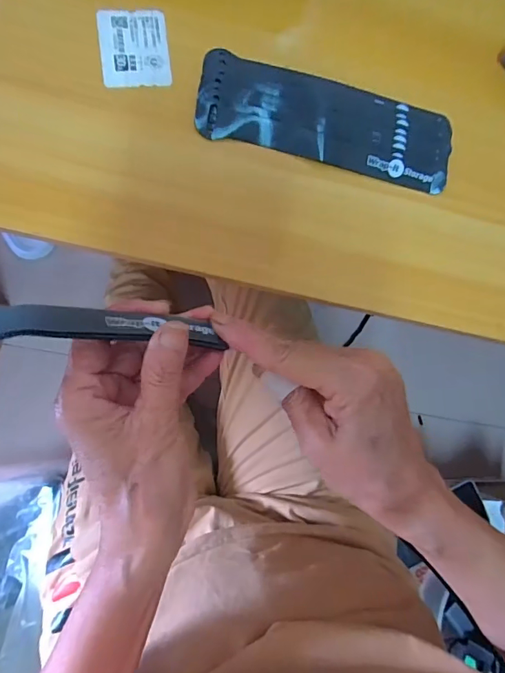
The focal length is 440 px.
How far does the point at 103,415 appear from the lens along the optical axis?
0.206 metres

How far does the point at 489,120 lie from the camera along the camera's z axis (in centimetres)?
37.1

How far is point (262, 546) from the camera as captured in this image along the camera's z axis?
35.6cm

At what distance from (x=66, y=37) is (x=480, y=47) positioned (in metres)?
0.332

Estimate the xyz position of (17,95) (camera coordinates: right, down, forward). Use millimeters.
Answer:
(-164, -168, 307)

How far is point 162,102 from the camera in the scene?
327mm

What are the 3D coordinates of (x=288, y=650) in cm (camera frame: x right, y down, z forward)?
(2.2, 19.3, 27.1)

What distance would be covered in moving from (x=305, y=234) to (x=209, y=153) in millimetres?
93

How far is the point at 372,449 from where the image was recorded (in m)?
0.209

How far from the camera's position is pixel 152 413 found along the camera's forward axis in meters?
0.209

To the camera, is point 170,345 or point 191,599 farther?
point 191,599

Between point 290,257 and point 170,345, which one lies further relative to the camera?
point 290,257

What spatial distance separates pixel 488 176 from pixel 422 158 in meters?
0.069

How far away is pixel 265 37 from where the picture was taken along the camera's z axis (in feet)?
1.122

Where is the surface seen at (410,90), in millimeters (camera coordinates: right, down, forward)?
(132, -206, 368)

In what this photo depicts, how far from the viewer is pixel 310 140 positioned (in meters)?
0.339

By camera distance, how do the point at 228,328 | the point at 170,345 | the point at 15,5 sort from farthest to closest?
the point at 15,5 > the point at 228,328 > the point at 170,345

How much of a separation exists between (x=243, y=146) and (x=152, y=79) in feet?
0.272

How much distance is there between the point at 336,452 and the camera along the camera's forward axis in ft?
0.690

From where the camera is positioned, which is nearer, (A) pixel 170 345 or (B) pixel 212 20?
(A) pixel 170 345

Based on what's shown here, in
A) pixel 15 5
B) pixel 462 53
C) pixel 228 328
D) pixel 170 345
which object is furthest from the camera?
pixel 462 53

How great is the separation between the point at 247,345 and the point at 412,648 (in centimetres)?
22.0

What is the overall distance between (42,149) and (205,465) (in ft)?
1.070
